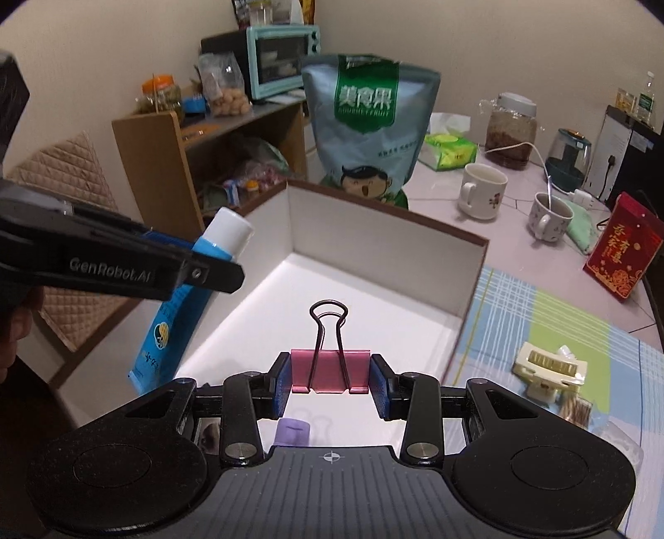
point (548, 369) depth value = 271 mm.
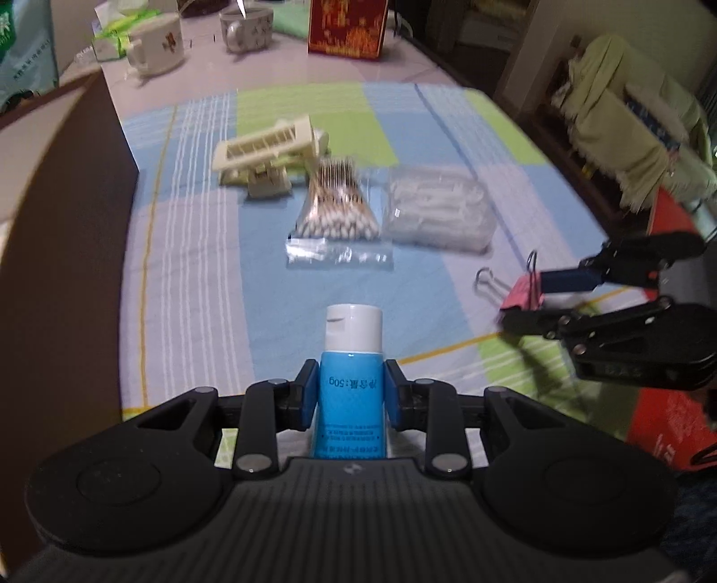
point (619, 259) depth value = 171 mm.
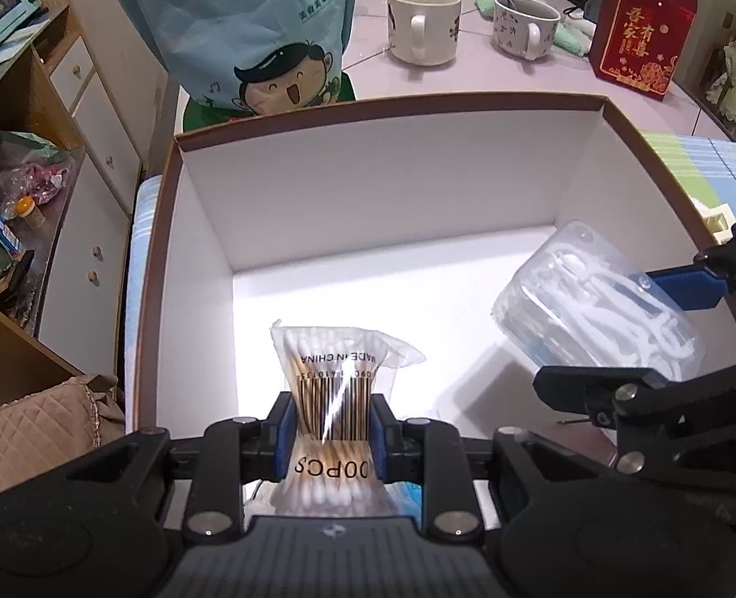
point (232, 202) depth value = 221 mm.
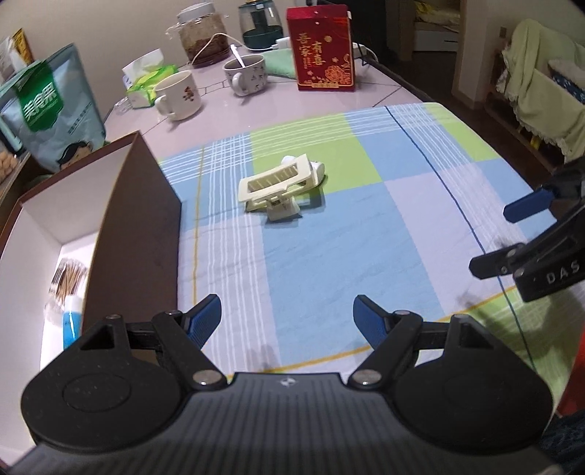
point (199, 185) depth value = 351 mm.
